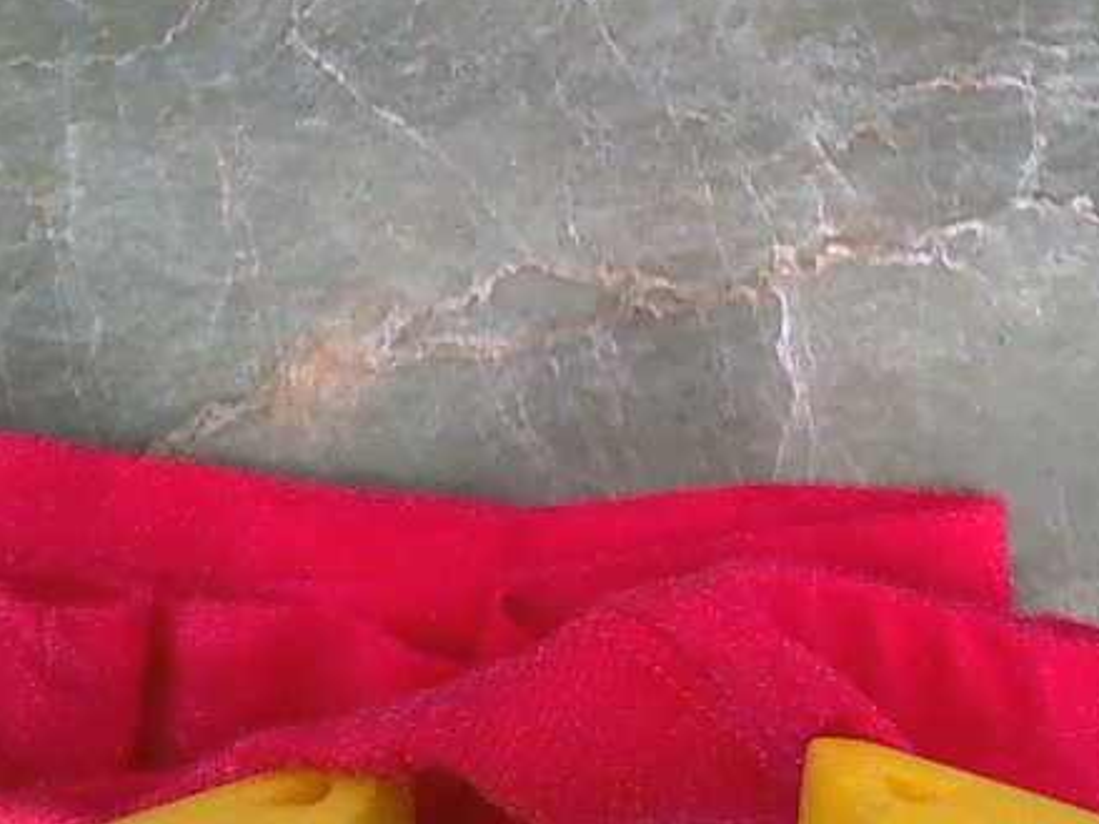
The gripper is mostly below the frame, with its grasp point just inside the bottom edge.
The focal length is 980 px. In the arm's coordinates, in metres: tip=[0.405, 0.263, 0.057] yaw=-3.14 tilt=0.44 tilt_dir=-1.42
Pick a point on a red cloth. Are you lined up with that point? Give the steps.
Red cloth: pixel (53, 637)
Going straight down, the gripper lands at: (610, 785)
Error right in the picture ≈ -0.060 m
Error up in the picture ≈ 0.012 m
Picture right, in the arm's axes = (cos(yaw), sin(yaw)) = (cos(-3.14), sin(-3.14)) = (-1.000, -0.002)
Picture up, in the arm's axes = (-sin(yaw), cos(yaw)) = (0.002, -1.000)
Move = error right × picture right + error up × picture up = -0.060 × (-1.000, -0.002) + 0.012 × (0.002, -1.000) = (0.060, -0.012) m
Goal = tip + move = (0.405, 0.263) + (0.060, -0.012) = (0.465, 0.251) m
Distance to move = √(0.060² + (-0.012)²) = 0.061 m
Lined up (within 0.02 m)? 0.061 ≥ 0.02, so no
